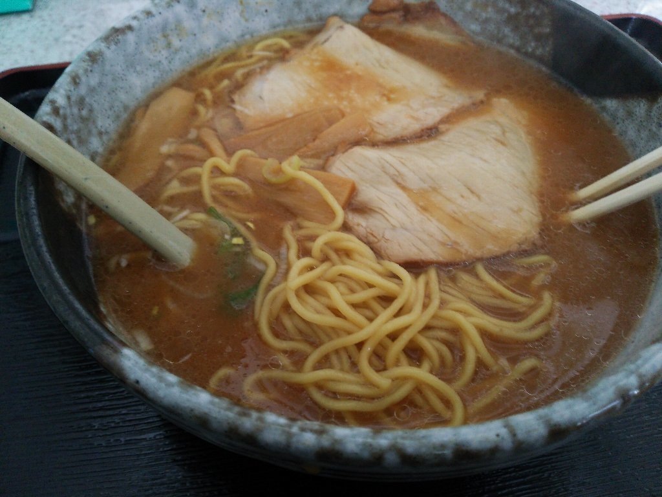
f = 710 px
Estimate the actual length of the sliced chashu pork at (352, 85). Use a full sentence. In the real world, the longest dimension of the sliced chashu pork at (352, 85) is about 85 mm.
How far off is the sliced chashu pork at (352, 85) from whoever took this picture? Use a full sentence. The camera depth at the sliced chashu pork at (352, 85) is 248 mm.
